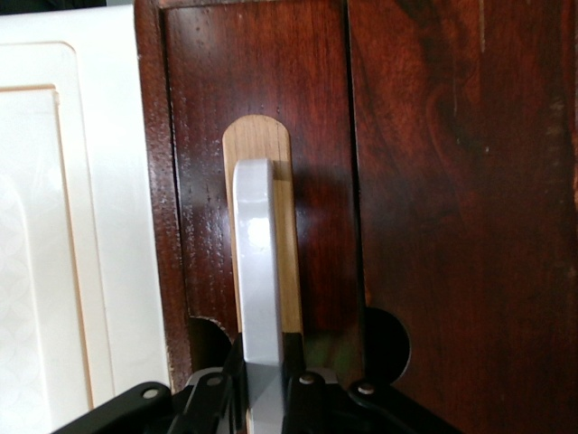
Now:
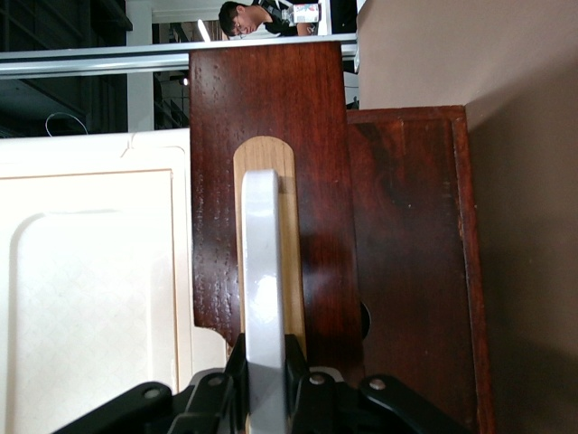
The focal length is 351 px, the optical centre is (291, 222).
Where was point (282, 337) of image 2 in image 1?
moved
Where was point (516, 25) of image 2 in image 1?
out of view
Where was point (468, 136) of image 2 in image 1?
out of view
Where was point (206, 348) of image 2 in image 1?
hidden
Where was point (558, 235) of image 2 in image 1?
out of view
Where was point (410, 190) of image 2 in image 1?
[489, 120]
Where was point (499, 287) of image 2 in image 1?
out of view
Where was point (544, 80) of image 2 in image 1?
out of view
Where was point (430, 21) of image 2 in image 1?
out of view
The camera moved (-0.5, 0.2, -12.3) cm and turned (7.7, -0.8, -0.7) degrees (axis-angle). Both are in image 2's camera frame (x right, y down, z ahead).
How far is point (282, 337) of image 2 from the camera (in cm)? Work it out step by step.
Match in image 1: it moved, so can't triangulate
Estimated depth ≈ 12.9 cm
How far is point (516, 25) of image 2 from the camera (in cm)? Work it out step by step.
Match in image 1: out of view, so can't triangulate
Estimated depth ≈ 21.4 cm
